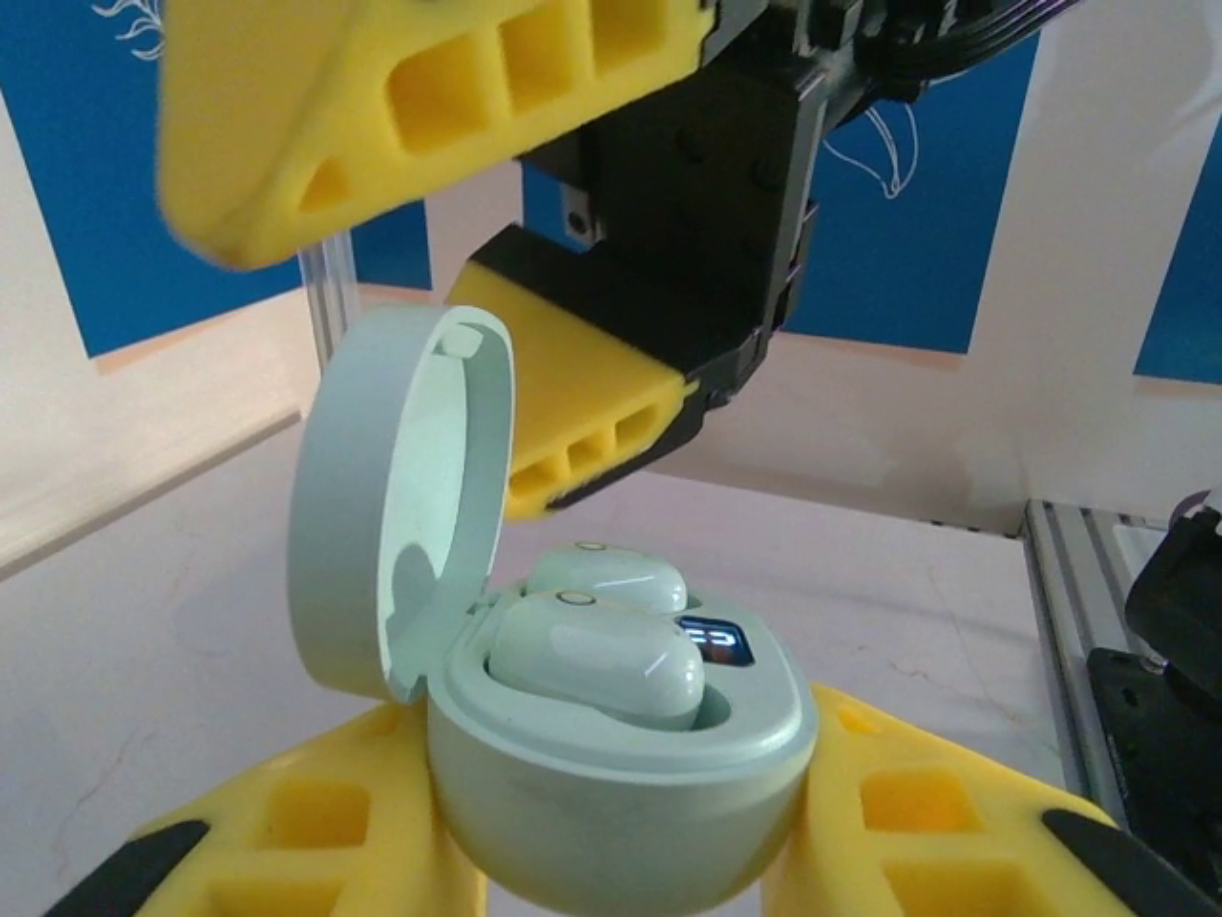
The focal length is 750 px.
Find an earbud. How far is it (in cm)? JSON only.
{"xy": [566, 644], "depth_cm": 7.1}
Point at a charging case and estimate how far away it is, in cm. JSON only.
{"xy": [596, 812], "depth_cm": 6.2}
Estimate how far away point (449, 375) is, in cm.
9.3
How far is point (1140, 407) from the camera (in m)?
0.607
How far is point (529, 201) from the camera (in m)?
0.723
